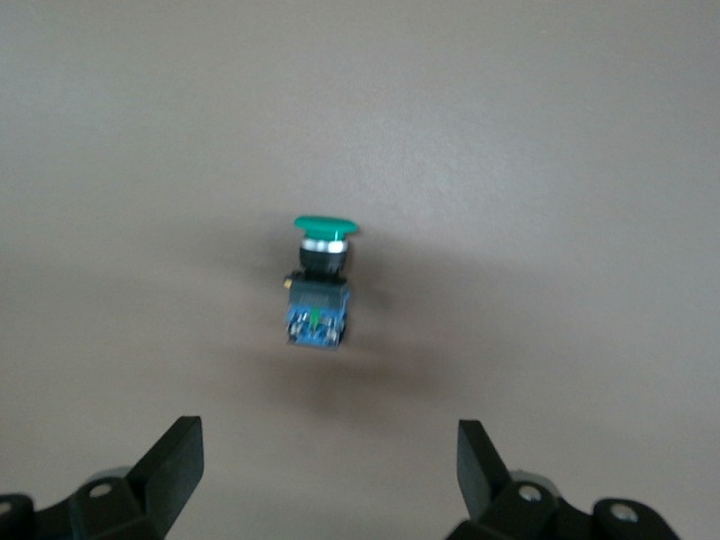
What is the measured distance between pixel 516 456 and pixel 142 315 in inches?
10.77

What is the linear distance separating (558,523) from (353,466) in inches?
8.77

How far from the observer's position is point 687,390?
0.916 feet

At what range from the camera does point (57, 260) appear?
299mm

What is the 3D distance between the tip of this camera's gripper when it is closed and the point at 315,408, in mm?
141

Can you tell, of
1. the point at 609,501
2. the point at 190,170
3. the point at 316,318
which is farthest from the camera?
the point at 190,170

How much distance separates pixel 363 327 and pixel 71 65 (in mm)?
257

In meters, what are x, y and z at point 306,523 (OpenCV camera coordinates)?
(-0.040, 0.181, 0.310)

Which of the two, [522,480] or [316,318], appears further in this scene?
[316,318]

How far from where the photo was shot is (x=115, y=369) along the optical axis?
0.306 m

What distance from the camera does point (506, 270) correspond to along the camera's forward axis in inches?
10.94

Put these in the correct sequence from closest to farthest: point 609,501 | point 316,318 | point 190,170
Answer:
point 609,501 < point 316,318 < point 190,170

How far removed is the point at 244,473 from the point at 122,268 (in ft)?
0.549

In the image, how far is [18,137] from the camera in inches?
11.42

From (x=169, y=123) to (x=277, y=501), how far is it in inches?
10.64

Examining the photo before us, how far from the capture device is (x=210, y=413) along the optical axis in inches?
11.99

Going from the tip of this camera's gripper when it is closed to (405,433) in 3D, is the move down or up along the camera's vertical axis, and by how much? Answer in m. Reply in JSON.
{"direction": "down", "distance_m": 0.051}

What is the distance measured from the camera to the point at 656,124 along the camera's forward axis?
0.856ft

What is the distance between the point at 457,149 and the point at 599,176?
8.9 cm

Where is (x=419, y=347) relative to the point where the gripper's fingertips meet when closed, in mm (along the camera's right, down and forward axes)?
(48, -10, 124)

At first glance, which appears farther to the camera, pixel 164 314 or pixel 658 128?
pixel 164 314

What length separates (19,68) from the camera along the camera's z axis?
0.932 ft

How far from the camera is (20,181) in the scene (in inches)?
11.57

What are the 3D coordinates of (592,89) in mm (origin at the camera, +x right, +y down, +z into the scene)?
(139, -110, 261)

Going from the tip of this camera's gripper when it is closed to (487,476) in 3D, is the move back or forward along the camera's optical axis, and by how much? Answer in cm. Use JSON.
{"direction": "back", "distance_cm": 4.9}

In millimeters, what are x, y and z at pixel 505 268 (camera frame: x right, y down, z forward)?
(91, -2, 278)
